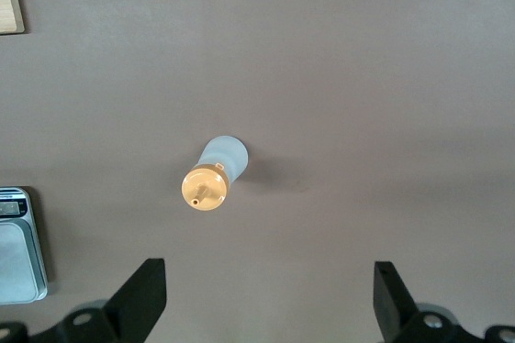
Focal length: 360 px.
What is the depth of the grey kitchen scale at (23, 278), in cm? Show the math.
Actual span: about 19.3 cm
Opposite edges: (23, 190), (23, 303)
Span in the image = 303 - 190 = 113 px
Depth = focal length * actual span / span in the image = 360 * 19.3 / 113 = 61.5 cm
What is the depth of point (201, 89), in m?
0.548
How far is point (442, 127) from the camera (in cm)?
55.7
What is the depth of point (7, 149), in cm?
57.2
